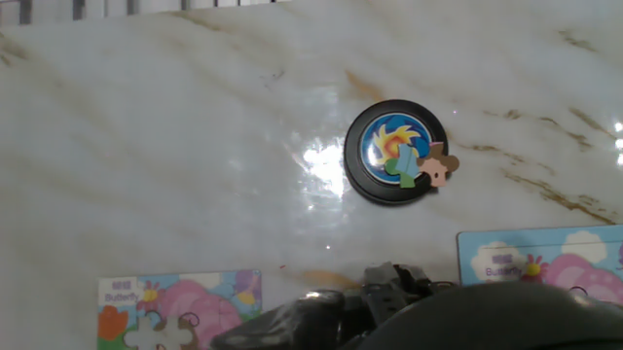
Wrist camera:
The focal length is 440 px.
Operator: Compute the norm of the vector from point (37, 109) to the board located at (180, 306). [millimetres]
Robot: 193
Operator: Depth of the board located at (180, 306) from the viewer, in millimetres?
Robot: 326
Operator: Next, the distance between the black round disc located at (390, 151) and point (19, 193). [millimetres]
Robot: 286
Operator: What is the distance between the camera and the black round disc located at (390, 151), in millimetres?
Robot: 308
